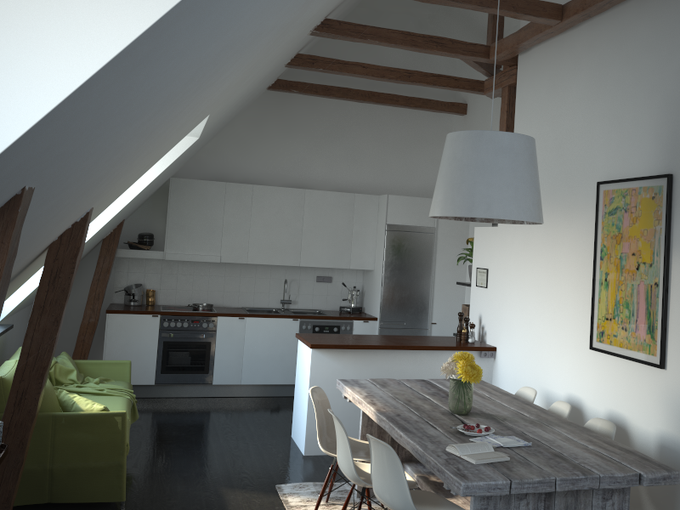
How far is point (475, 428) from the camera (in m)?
4.062
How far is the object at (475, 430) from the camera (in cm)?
406.4
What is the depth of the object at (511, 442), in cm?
391.5
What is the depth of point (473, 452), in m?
3.606
